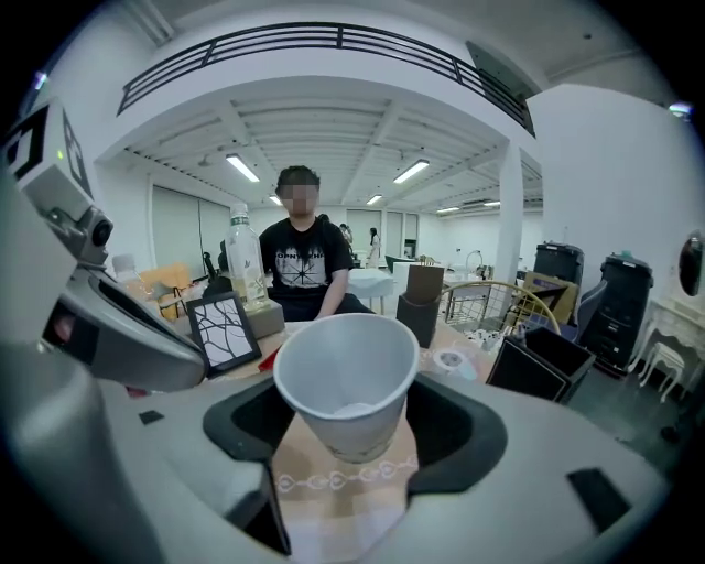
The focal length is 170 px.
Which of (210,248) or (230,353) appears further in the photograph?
(210,248)

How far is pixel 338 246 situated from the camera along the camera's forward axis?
0.830m

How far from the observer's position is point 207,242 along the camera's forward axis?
3544 mm

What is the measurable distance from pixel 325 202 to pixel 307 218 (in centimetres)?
438.4

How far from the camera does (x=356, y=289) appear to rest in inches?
76.67

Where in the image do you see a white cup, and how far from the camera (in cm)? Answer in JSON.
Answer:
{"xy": [344, 370], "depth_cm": 11.8}

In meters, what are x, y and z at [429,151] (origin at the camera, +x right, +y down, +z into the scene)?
(1.335, -2.367, 2.301)

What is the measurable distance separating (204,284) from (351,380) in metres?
4.431

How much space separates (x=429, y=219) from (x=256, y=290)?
221.95 inches

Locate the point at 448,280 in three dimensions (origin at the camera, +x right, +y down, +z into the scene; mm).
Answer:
(1024, -58, 1633)

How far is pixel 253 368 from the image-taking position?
0.835 ft

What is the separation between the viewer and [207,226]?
11.452ft

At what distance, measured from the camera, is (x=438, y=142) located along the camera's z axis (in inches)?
78.81

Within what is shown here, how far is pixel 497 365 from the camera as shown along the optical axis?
140mm

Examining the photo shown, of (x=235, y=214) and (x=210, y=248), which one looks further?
(x=210, y=248)

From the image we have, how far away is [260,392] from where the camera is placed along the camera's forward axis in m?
0.067

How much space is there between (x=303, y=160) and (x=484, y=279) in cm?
358.8

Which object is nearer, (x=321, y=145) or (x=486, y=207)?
(x=321, y=145)
